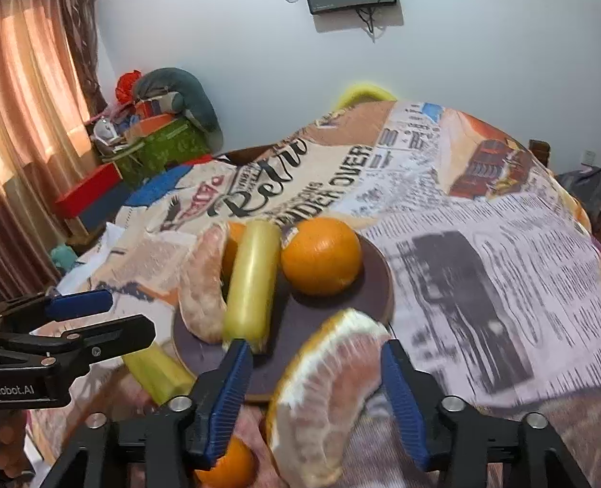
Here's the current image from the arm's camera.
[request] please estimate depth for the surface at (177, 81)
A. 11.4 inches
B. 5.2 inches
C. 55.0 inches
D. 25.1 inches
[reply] C
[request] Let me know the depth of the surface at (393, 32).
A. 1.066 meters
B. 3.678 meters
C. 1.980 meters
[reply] A
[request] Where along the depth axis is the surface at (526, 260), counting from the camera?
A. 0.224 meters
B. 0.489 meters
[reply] A
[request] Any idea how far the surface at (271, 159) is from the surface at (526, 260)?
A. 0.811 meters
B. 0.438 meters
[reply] B
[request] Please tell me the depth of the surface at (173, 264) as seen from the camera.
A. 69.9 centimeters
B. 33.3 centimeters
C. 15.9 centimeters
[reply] B
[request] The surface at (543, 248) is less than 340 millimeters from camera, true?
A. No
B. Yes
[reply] B
